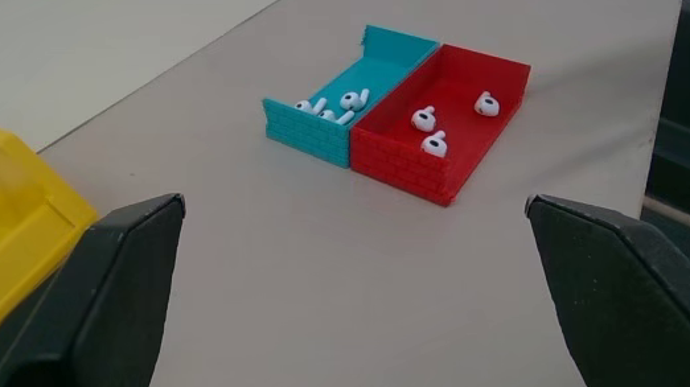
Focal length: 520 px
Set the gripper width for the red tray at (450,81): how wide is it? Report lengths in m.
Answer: 0.080
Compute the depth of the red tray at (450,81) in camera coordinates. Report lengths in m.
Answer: 0.423
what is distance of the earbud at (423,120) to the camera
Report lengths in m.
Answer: 0.375
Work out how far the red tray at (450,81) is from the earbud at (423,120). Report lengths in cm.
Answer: 7.0
